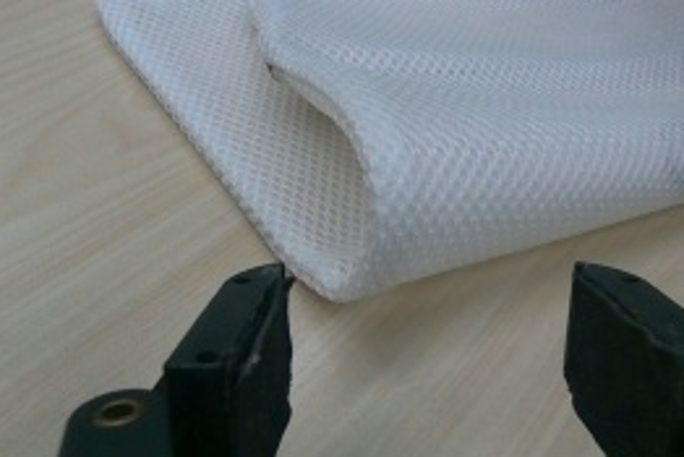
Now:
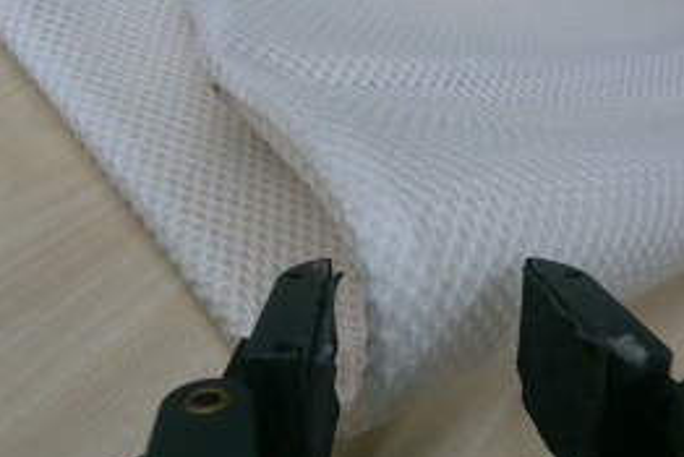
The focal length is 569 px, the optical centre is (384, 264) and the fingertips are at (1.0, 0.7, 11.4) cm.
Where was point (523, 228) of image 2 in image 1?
[495, 173]
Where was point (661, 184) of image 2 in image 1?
[623, 150]
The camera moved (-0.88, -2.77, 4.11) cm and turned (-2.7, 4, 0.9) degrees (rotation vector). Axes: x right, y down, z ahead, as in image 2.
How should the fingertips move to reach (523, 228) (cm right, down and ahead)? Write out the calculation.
Match in image 1: (495, 173)
Lens distortion: small
Without the rotation = (495, 173) rotated by (2.7, -4, -0.9) degrees = (453, 145)
Shift in y = 145 − 228 = -83 px
Pixels from centre = 145 − 264 = -119 px
Depth = (focal length × move down − pixels from centre × move ahead) ÷ shift = (569 × (-2.77) − (-119) × 4.11) ÷ (-83) = (-1576.13 − (-489.09)) ÷ (-83) = -1087.04 ÷ (-83) = 13.1 cm
Right of the camera = (x − centre x) × depth ÷ focal length = (523 − 384) × 13.1 ÷ 569 = 3.2 cm
Down from the camera = (y − centre y) × depth ÷ focal length = (228 − 264) × 13.1 ÷ 569 = -0.8 cm
From the fingertips = (right, down, depth) − fingertips = (3.2, -0.8, 13.1) − (1.0, 0.7, 11.4) = (2.2, -1.5, 1.7) cm
Is that point where the fingertips would close? no
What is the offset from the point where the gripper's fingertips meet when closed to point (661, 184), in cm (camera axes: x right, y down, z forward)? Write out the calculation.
Match in image 1: (623, 150)
Lens distortion: small
Without the rotation = (623, 150) rotated by (2.7, -4, -0.9) degrees = (578, 122)
Shift in x = 578 − 661 = -83 px
Pixels from centre = 578 − 384 = 194 px
Depth = (focal length × move right − pixels from centre × move ahead) ÷ shift = (569 × (-0.88) − 194 × 4.11) ÷ (-83) = (-500.72 − 797.34) ÷ (-83) = -1298.06 ÷ (-83) = 15.6 cm
Right of the camera = (x − centre x) × depth ÷ focal length = (661 − 384) × 15.6 ÷ 569 = 7.6 cm
Down from the camera = (y − centre y) × depth ÷ focal length = (184 − 264) × 15.6 ÷ 569 = -2.2 cm
From the fingertips = (right, down, depth) − fingertips = (7.6, -2.2, 15.6) − (1.0, 0.7, 11.4) = (6.6, -2.9, 4.2) cm
Is that point where the fingertips would close? no
